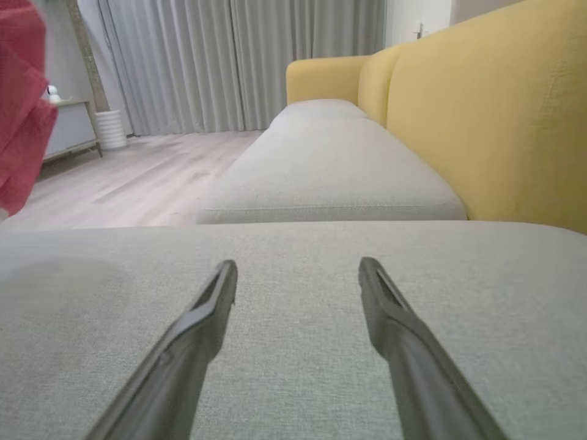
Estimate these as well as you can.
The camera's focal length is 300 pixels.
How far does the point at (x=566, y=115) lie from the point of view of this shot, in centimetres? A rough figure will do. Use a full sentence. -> In camera coordinates, the point at (x=566, y=115) has a depth of 43 cm.
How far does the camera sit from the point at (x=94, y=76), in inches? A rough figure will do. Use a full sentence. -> Looking through the camera, the point at (x=94, y=76) is about 120 in away.
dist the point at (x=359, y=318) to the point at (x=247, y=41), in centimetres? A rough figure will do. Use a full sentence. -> The actual distance between the point at (x=359, y=318) and the point at (x=247, y=41) is close to 383 cm.
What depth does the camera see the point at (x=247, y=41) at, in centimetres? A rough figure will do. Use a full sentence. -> Looking through the camera, the point at (x=247, y=41) is about 344 cm away.
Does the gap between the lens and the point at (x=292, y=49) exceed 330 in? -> no
